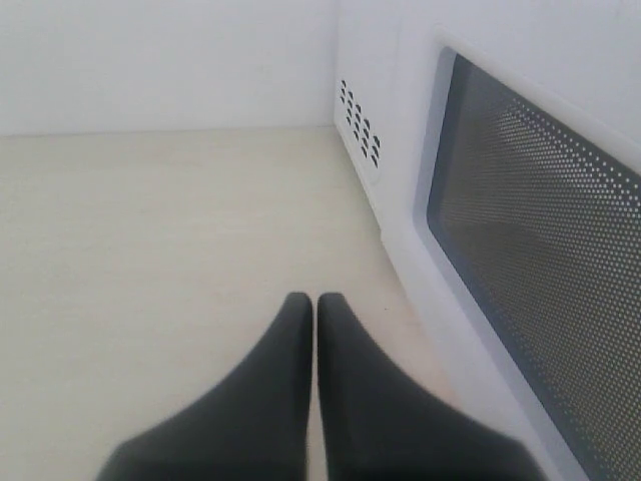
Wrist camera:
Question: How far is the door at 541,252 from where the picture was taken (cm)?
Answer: 22.7 cm

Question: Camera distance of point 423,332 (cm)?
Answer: 36.8 cm

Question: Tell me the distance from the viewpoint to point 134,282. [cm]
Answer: 41.1 cm

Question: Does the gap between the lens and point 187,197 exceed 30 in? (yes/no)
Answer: No

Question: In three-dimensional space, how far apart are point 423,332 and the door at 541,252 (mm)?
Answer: 160 mm

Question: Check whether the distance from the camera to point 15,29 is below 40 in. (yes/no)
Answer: Yes

